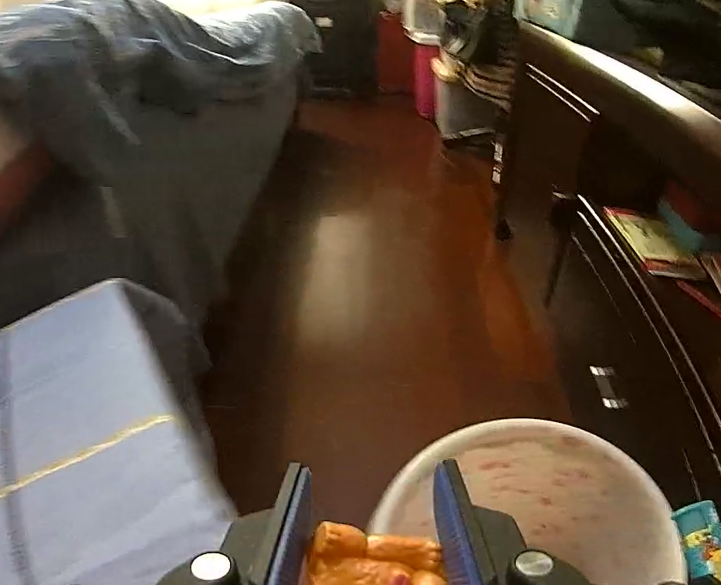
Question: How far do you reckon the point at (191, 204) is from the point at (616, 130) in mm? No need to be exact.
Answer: about 721 mm

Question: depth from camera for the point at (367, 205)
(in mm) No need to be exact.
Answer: about 1507 mm

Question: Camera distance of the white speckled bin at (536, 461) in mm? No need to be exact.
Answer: about 344 mm

